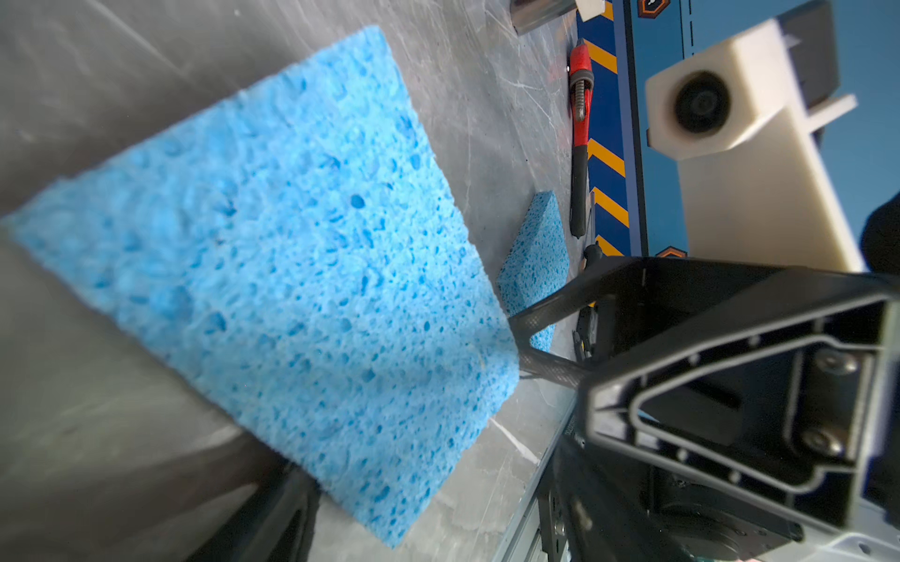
how far left-right is the blue sponge located at column 264, row 240 relative to the hand
A rough figure will do. Reply in plain English. For the blue sponge located at column 264, row 240: 0.04 m left.
What's the vertical misalignment between the gripper heading and the blue sponge located at column 264, row 240, seen in the wrist cam? A rough figure will do. Tell me briefly. 0.07 m up in the wrist view.
What depth does the camera see the blue sponge located at column 264, row 240 at? A rough figure will do. Tell me briefly. 0.06 m.
